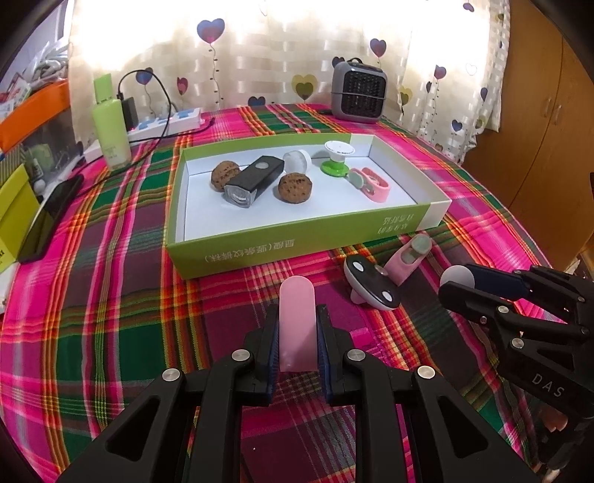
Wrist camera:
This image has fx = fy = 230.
In 'the flat pink strip is ___ the camera than the green-and-white suction cup', which phrase, closer to or farther from, would make the sentence right?
Closer to.
If rows were numbered upward starting from the bottom edge, which of the flat pink strip or the black light would be in a lower-numbered row?
The flat pink strip.
If pixel rows were numbered from the bottom of the photo upward, which of the black light or the flat pink strip would sit on a lower-numbered row?
The flat pink strip.
